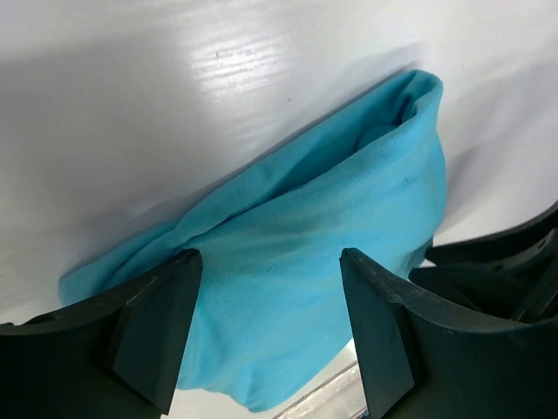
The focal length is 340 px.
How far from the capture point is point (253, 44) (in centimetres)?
11.2

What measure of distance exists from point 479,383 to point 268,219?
10.5 cm

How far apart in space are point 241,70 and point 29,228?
0.284 ft

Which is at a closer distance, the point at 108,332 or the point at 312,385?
the point at 108,332

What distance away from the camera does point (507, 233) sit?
0.844ft

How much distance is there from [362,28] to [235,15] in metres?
0.055

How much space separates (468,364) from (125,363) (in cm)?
7.3

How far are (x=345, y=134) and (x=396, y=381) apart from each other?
106 millimetres

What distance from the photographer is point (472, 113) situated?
8.83 inches

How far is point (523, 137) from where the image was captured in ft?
0.993

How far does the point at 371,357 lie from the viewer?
10.0cm

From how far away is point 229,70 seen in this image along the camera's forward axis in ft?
0.371

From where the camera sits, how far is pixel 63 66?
0.288ft

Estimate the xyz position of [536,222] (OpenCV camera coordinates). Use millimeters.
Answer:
(182, 5, 241)

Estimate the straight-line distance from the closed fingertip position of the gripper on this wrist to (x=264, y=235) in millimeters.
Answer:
8

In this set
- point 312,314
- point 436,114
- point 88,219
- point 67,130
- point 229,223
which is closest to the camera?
point 67,130

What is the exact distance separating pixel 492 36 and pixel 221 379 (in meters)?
0.244

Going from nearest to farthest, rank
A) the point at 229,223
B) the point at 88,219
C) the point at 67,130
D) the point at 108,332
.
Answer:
1. the point at 108,332
2. the point at 67,130
3. the point at 88,219
4. the point at 229,223

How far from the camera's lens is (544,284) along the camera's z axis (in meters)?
0.200

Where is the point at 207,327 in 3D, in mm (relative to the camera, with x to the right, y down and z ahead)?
(-37, 56, 169)

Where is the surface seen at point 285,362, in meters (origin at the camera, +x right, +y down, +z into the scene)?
(0.003, 0.104, 0.238)

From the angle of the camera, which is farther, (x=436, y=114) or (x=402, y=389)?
(x=436, y=114)

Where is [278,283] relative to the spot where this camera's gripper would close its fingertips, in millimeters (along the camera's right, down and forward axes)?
(4, 19, 26)

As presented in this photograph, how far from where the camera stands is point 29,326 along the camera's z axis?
0.067 meters

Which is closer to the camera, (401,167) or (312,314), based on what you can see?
(401,167)

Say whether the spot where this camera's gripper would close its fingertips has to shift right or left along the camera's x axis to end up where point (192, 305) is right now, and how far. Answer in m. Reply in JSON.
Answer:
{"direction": "left", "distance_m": 0.030}

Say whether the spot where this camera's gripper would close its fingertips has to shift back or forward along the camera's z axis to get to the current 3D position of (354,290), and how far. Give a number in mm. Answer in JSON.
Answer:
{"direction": "back", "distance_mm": 27}
